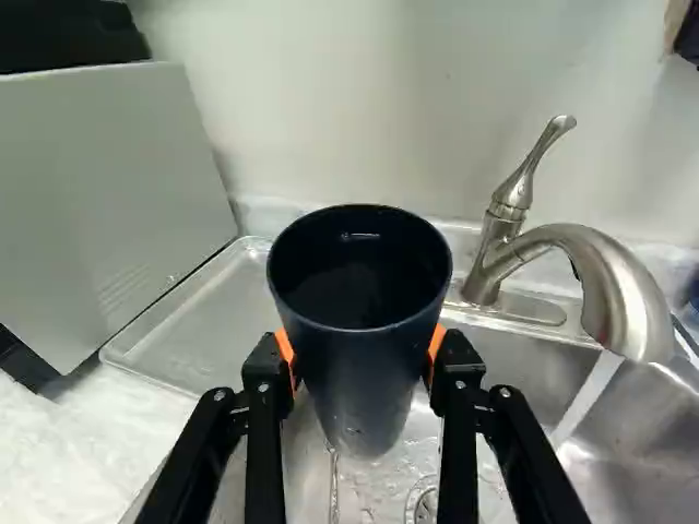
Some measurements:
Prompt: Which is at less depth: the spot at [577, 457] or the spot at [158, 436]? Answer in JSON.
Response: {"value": "spot at [158, 436]"}

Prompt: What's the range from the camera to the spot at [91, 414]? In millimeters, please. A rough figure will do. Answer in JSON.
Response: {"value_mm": 296}

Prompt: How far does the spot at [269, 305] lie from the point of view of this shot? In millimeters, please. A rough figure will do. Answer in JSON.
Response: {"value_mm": 440}

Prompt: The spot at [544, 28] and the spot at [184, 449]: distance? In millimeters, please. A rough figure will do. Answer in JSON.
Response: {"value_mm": 503}

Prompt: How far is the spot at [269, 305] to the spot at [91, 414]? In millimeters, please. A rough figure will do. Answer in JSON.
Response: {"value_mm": 242}

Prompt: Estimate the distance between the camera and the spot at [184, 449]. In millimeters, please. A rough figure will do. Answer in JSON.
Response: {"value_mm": 96}

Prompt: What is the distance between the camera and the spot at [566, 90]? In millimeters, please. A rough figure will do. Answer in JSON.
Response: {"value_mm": 329}

